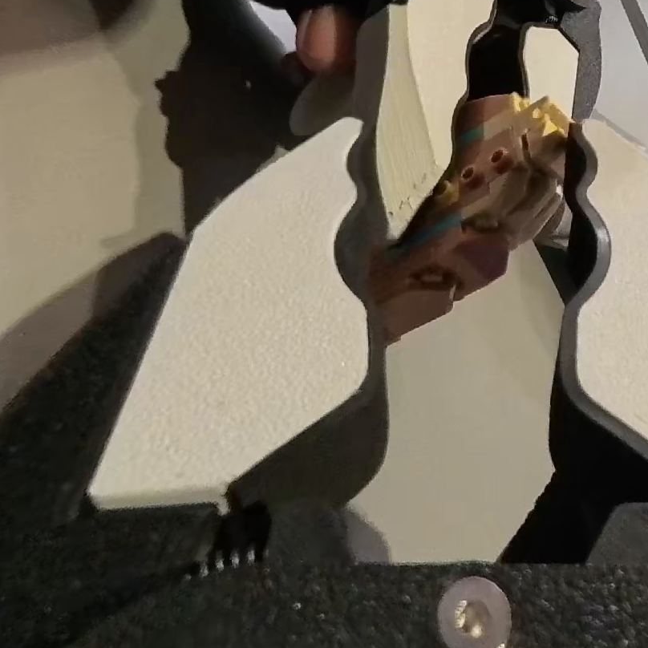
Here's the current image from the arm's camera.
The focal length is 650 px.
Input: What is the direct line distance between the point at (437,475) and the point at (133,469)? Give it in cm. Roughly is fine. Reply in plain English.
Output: As the crow flies, the point at (437,475) to the point at (133,469) is 17 cm.
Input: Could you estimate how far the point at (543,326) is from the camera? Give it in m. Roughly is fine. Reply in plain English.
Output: The estimated depth of the point at (543,326) from the camera is 0.29 m.
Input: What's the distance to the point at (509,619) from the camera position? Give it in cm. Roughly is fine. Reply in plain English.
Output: The camera is separated from the point at (509,619) by 6 cm.
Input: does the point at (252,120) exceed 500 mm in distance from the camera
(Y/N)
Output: N
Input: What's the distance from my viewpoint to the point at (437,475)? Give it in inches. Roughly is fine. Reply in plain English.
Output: The point at (437,475) appears at a camera distance of 9 in.
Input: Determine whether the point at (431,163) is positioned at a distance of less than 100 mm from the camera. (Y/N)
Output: N
